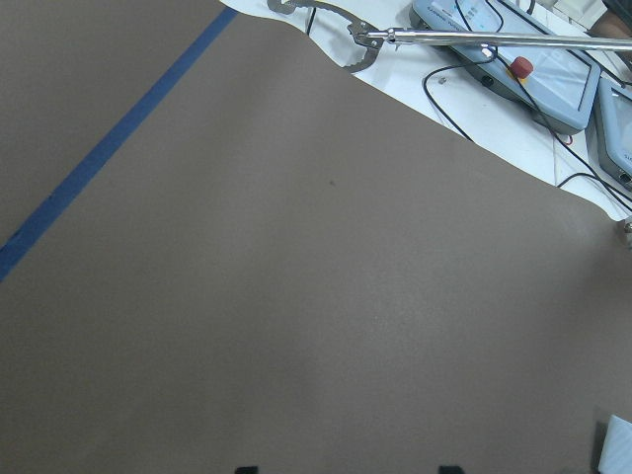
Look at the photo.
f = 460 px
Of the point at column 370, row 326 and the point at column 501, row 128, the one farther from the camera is the point at column 501, row 128.
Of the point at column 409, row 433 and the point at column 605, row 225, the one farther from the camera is the point at column 605, row 225.
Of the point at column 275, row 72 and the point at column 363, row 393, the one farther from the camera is the point at column 275, row 72.
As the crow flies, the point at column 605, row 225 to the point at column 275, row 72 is 30 cm.
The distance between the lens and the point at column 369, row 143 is 33 cm.
